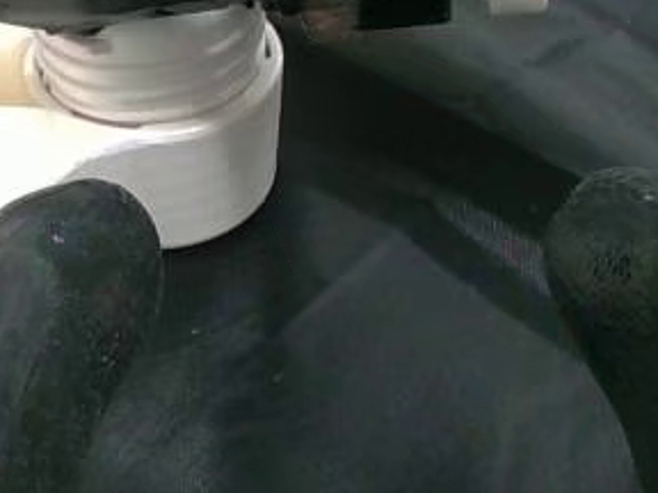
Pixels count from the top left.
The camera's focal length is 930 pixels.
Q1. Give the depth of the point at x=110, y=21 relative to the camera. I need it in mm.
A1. Looks like 138 mm.

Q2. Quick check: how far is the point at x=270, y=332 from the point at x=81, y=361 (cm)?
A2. Approximately 10.8 cm.

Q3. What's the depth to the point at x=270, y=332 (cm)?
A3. I'd estimate 18.1 cm.

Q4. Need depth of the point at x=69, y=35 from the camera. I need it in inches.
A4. Its depth is about 5.9 in.

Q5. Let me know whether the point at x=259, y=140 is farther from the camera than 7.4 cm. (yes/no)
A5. Yes.

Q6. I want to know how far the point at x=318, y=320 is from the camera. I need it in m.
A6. 0.184 m or so.

